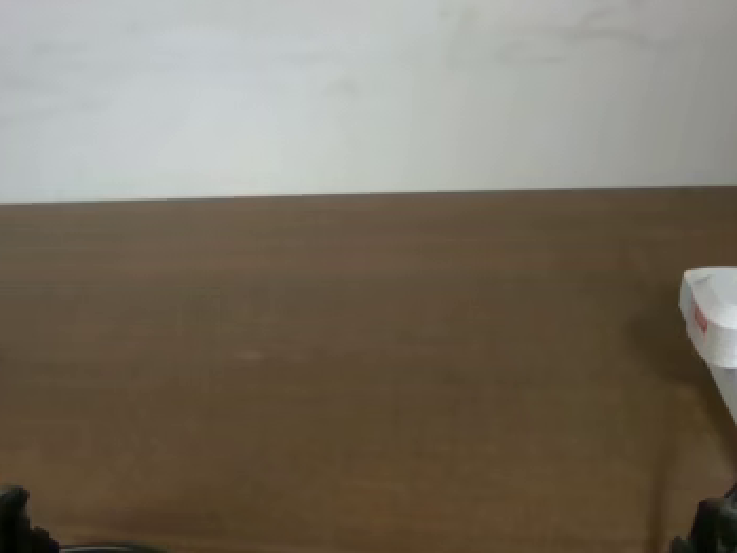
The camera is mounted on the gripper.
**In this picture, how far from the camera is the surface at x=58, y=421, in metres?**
It's 0.383 m away.

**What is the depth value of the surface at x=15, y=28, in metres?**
Looks like 0.590 m.

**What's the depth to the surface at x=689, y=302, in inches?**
That's 14.3 in.

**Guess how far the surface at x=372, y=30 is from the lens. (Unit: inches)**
Around 22.1 in.

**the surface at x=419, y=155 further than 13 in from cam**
Yes.

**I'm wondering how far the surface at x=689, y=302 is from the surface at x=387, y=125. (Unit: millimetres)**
Around 320 mm.

